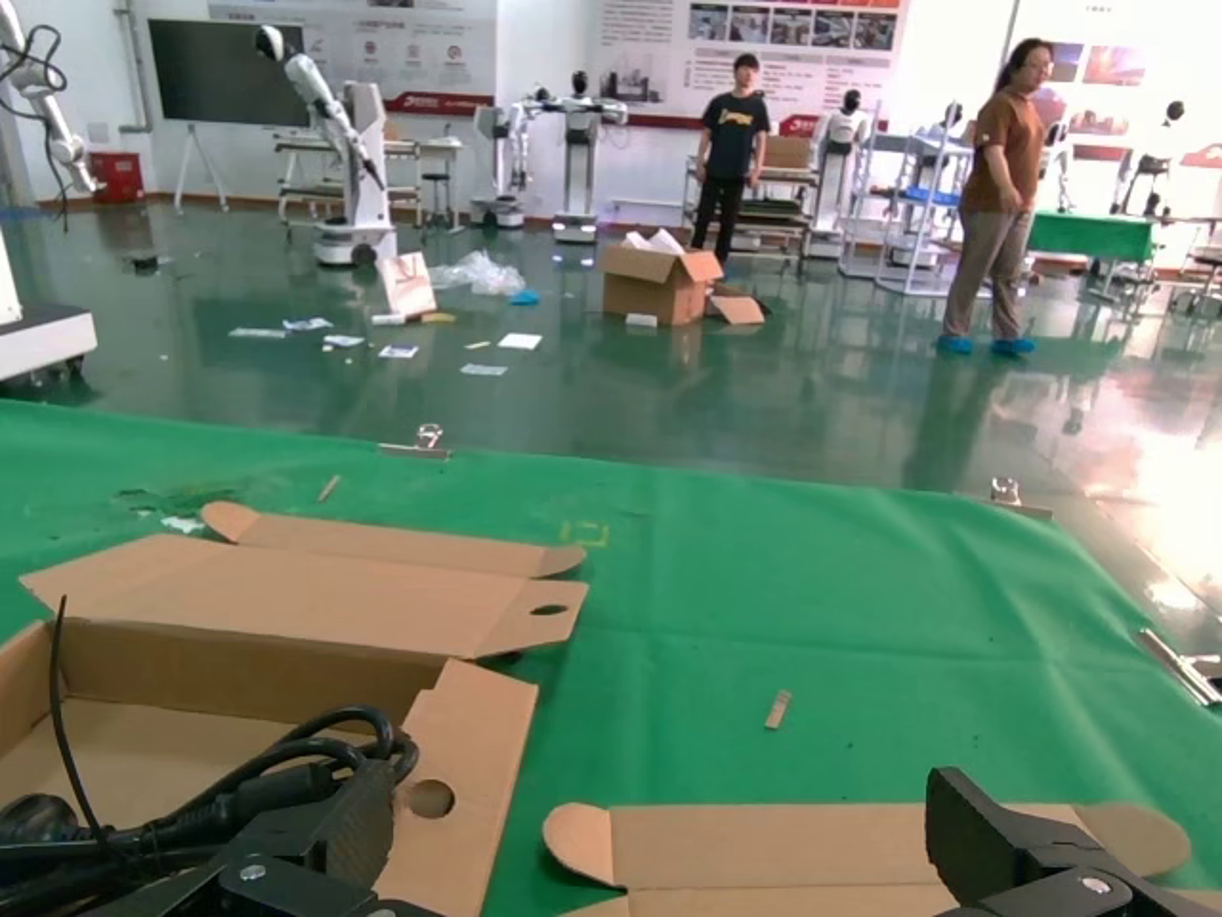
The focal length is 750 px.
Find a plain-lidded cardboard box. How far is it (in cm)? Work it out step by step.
Position in the image: (659, 285)
Endpoints: (606, 281), (707, 290)
Apparent span = √((707 − 606)² + (290 − 281)²) = 101 px
Actual span ≈ 57.9 cm
Depth = focal length × actual span / apparent span = 750 × 57.9 / 101 = 430.0 cm
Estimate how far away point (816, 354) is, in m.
3.922
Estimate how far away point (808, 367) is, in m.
3.719
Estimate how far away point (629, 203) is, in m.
5.900
